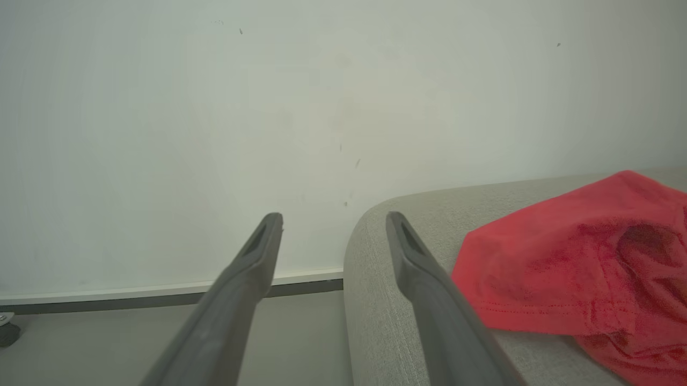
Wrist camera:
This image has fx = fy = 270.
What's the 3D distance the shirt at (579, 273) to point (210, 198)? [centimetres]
around 56.6 centimetres

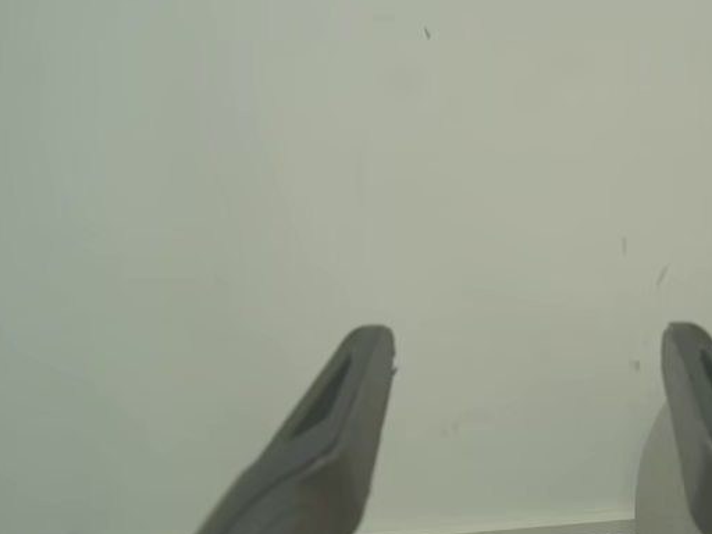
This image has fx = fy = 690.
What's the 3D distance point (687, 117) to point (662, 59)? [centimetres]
around 5.4 centimetres

